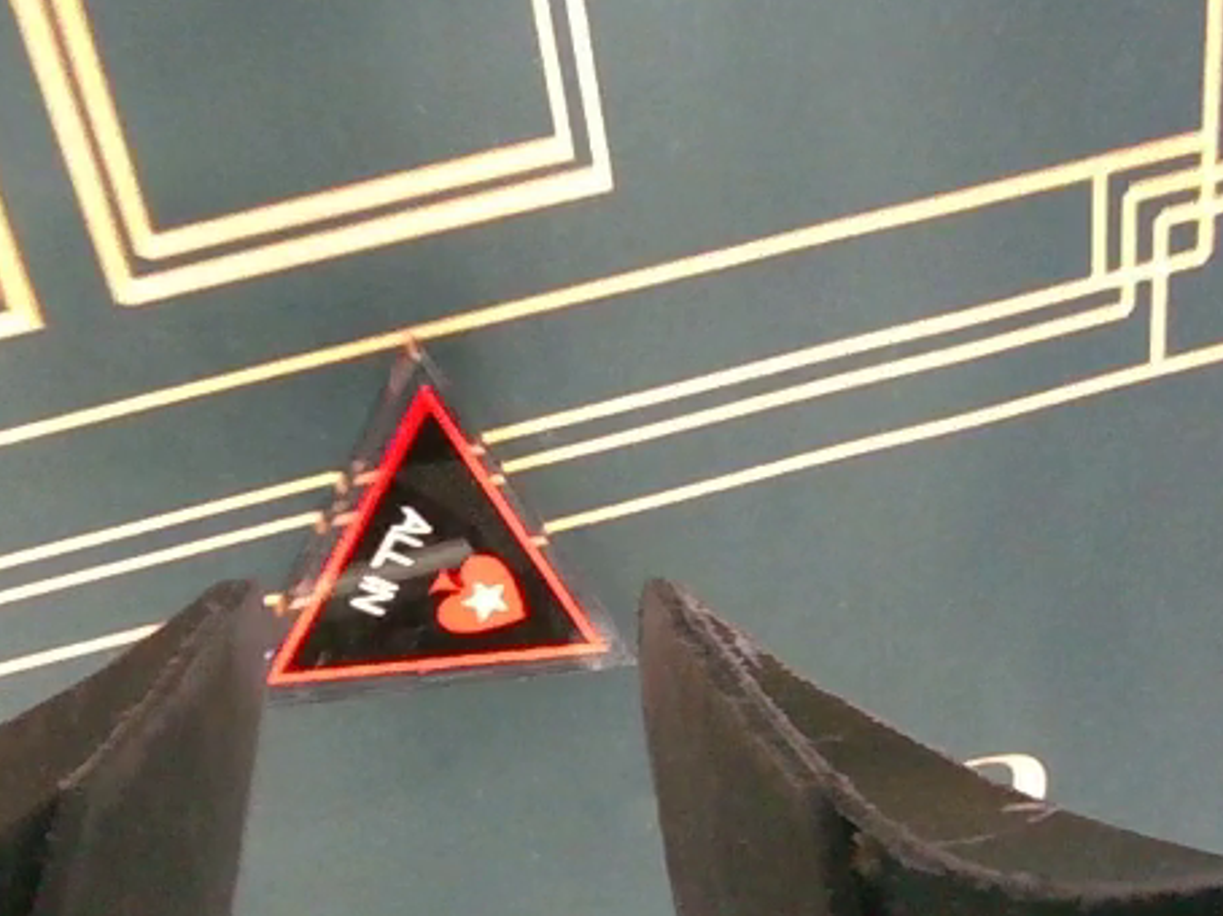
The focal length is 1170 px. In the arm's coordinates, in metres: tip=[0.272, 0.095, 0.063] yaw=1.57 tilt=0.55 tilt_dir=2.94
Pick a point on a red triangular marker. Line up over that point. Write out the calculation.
Red triangular marker: pixel (435, 596)
Going straight down, the gripper lands at: (413, 545)
Gap right in the picture ≈ 0.004 m
Gap up in the picture ≈ -0.010 m
Picture right, in the arm's axes = (cos(yaw), sin(yaw)) = (cos(1.57), sin(1.57)) = (0.001, 1.000)
Picture up, in the arm's axes = (-sin(yaw), cos(yaw)) = (-1.000, 0.001)
Move = gap right × picture right + gap up × picture up = 0.004 × (0.001, 1.000) + (-0.010) × (-1.000, 0.001) = (0.010, 0.004) m
Goal = tip + move = (0.272, 0.095) + (0.010, 0.004) = (0.282, 0.099) m
Length of the move = √(0.010² + 0.004²) = 0.011 m
Lined up already (within 0.02 m)? 0.011 < 0.02, so yes
